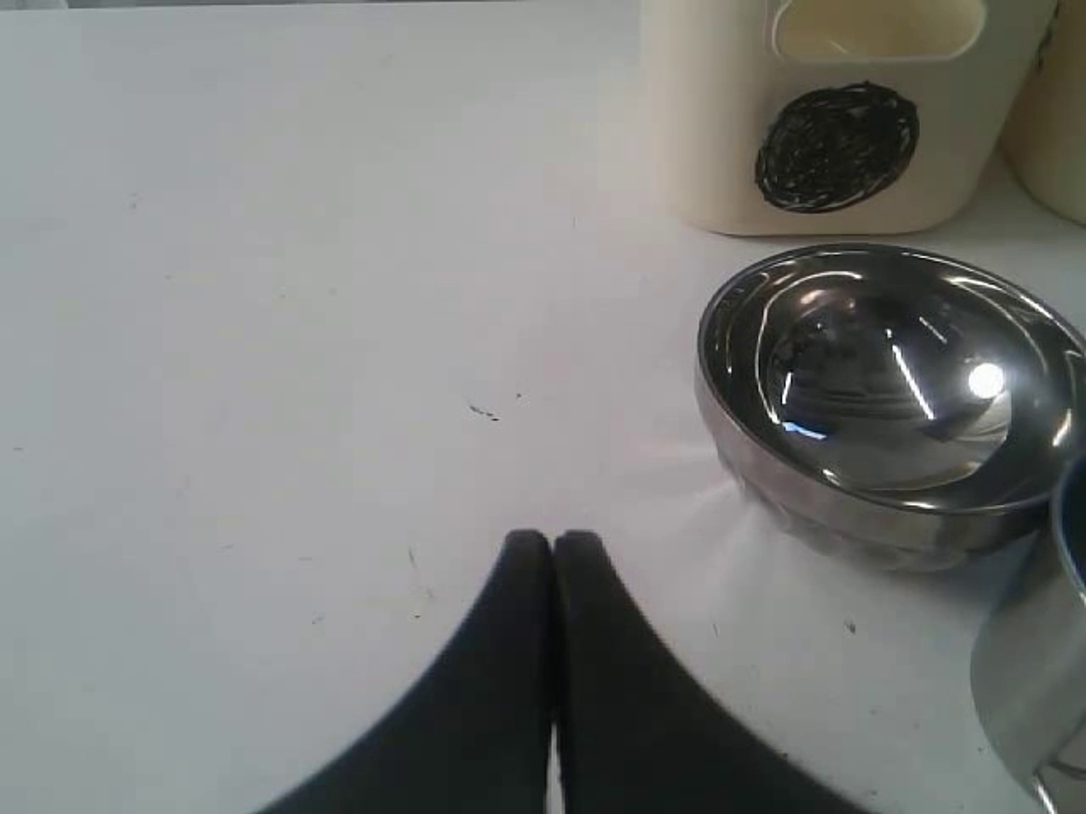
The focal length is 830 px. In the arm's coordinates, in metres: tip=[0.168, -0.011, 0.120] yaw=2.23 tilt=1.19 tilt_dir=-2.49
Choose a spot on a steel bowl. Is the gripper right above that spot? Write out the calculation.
Steel bowl: pixel (891, 394)
Going straight down, the gripper lands: below the picture
Gap right in the picture ≈ 0.110 m
Gap up in the picture ≈ 0.122 m
Picture right, in the arm's axes = (cos(yaw), sin(yaw)) = (cos(2.23), sin(2.23)) = (-0.612, 0.790)
Picture up, in the arm's axes = (-sin(yaw), cos(yaw)) = (-0.790, -0.612)
Move = gap right × picture right + gap up × picture up = 0.110 × (-0.612, 0.790) + 0.122 × (-0.790, -0.612) = (-0.164, 0.012) m
Target = tip + move = (0.168, -0.011) + (-0.164, 0.012) = (0.004, 0.001) m
Distance to move = √((-0.164)² + 0.012²) = 0.164 m
Lined up (within 0.02 m)? 0.164 ≥ 0.02, so no
